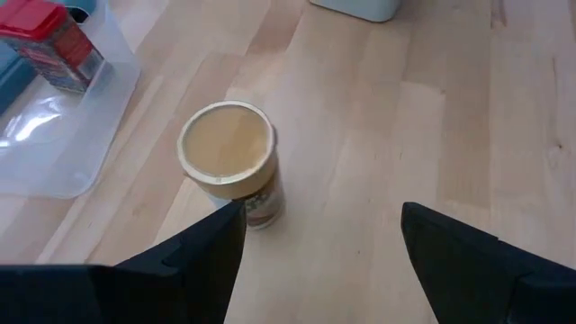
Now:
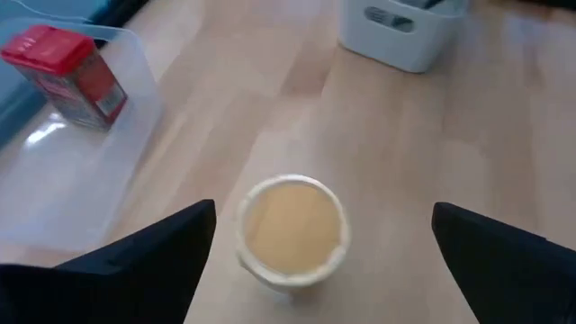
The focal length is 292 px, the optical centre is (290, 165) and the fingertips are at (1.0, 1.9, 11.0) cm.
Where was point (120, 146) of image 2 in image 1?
[102, 108]
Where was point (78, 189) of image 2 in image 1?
[67, 147]
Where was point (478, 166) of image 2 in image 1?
[434, 107]
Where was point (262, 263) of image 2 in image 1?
[197, 168]
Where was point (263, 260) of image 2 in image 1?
[200, 168]
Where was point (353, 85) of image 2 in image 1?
[319, 38]
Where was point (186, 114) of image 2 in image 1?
[162, 77]
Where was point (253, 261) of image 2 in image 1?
[190, 168]
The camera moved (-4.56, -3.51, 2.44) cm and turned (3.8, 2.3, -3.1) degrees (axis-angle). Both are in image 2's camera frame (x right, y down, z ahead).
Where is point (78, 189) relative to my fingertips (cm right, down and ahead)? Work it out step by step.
In image 1: (67, 147)
Lens distortion: small
With the camera's turn undone = (67, 147) rotated by (-3.8, -2.3, 3.1) degrees = (49, 153)
Shift in y = 153 - 189 = -36 px
Pixels from centre = 153 - 165 = -12 px
Depth = (focal length * move down - pixels from centre * move ahead) / shift = (292 * (-3.51) - (-12) * 2.44) / (-36) = (-1024.92 - (-29.28)) / (-36) = -995.64 / (-36) = 27.7 cm
Right of the camera: about -20.3 cm
Down from the camera: about 2.3 cm
From the fingertips = (right, down, depth) - fingertips = (-20.3, 2.3, 27.7) - (1.0, 1.9, 11.0) = (-21.3, 0.4, 16.7) cm
If I closed now, would that point be between the fingertips? no
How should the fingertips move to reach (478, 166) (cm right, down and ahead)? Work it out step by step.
In image 1: (434, 107)
Lens distortion: small
With the camera's turn undone = (434, 107) rotated by (-3.8, -2.3, 3.1) degrees = (421, 135)
Shift in x = 421 - 478 = -57 px
Pixels from centre = 421 - 290 = 131 px
Depth = (focal length * move right - pixels from centre * move ahead) / shift = (292 * (-4.56) - 131 * 2.44) / (-57) = (-1331.52 - 319.64) / (-57) = -1651.16 / (-57) = 29.0 cm
Right of the camera: about 18.9 cm
Down from the camera: about 0.1 cm
From the fingertips = (right, down, depth) - fingertips = (18.9, 0.1, 29.0) - (1.0, 1.9, 11.0) = (17.9, -1.8, 18.0) cm
If I closed now, would that point be between the fingertips? no
